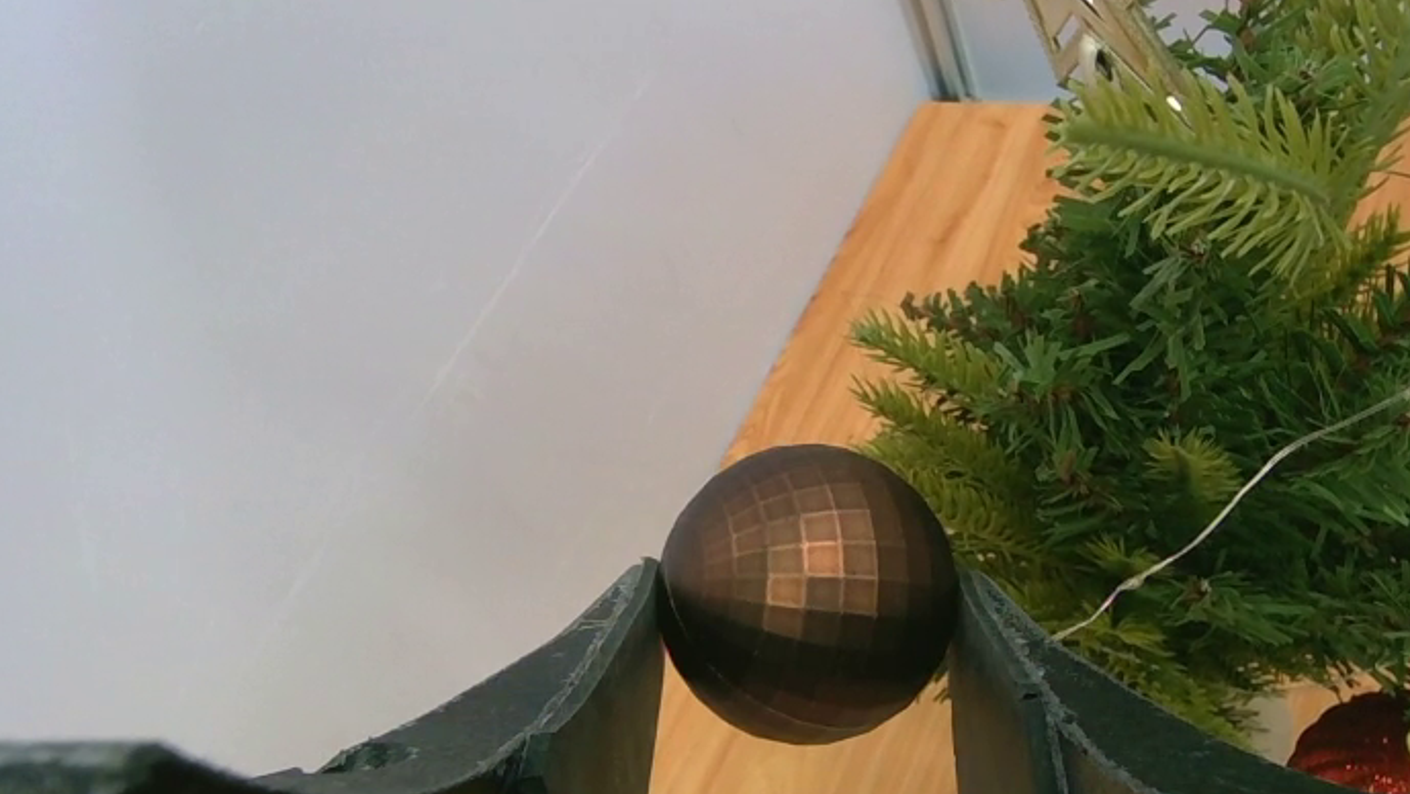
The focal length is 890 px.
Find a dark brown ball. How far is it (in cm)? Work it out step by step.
Location: (811, 578)
Endpoints: (809, 445), (809, 741)
Size in the image = 741 - 445 = 296 px
Real size ≈ 4.5 cm
Distance from the camera = focal length * real size / size in the image = 890 * 4.5 / 296 = 13.5 cm
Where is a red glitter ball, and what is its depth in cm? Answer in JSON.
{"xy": [1353, 754], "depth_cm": 20.2}
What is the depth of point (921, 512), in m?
0.140
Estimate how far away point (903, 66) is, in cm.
76.5
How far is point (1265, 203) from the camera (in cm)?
11.6
